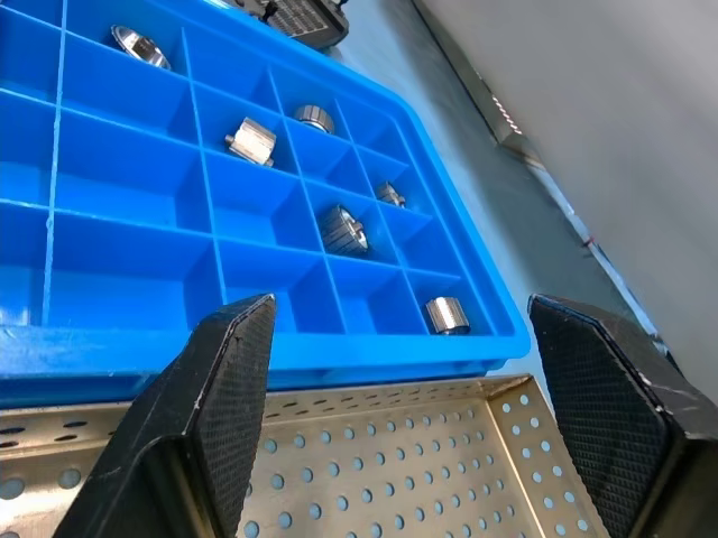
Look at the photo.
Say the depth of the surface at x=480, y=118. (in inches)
Its depth is about 25.6in.
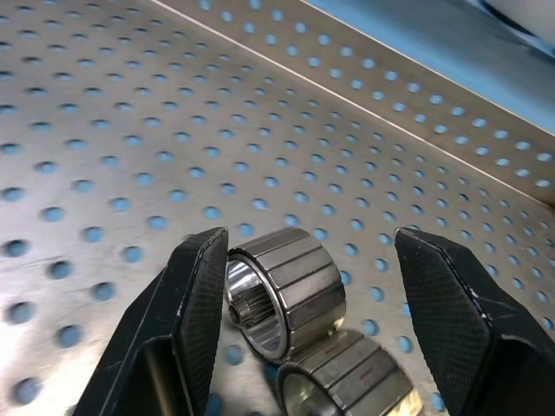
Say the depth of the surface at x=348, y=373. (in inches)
Its depth is about 3.3in.
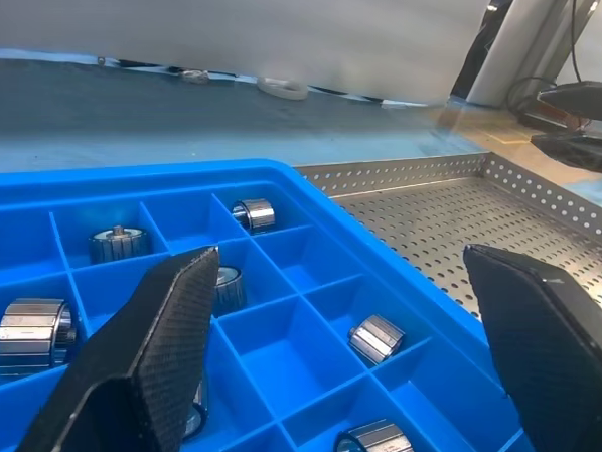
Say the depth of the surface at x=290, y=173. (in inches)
Its depth is about 11.8in.
